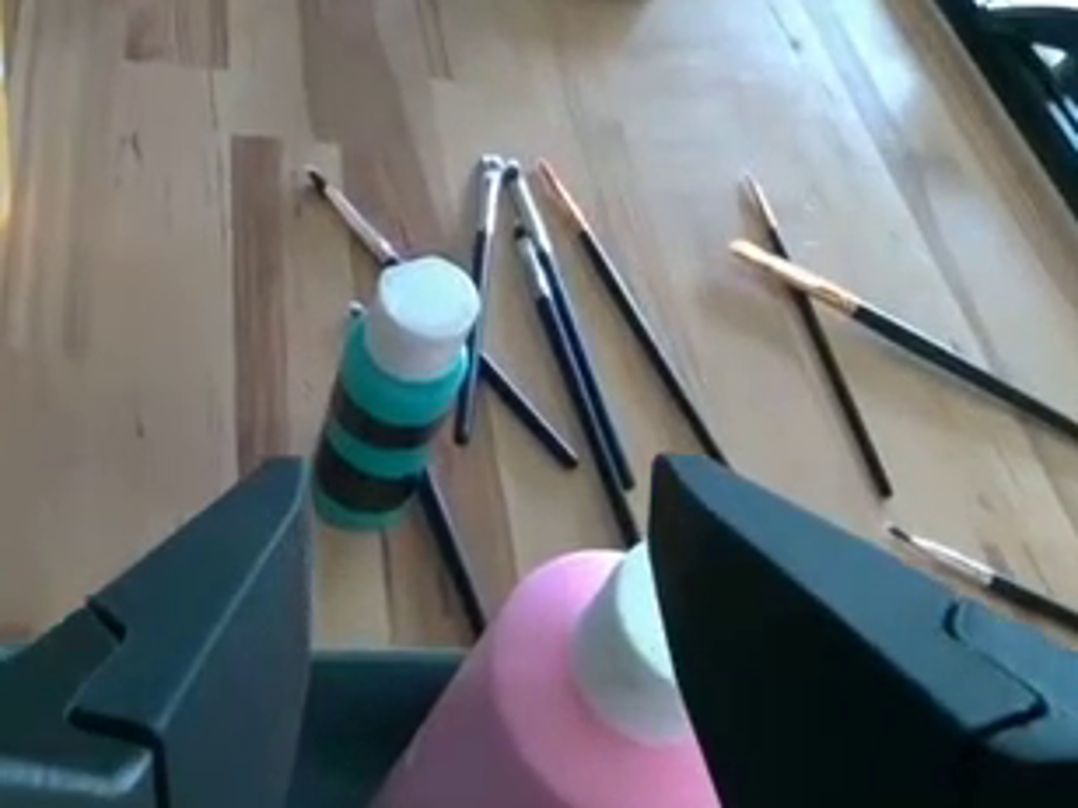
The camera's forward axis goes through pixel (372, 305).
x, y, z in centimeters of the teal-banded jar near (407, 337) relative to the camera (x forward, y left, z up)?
(28.8, -0.3, -0.9)
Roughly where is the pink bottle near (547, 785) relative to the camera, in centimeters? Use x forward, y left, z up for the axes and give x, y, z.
(18.0, -2.4, -7.7)
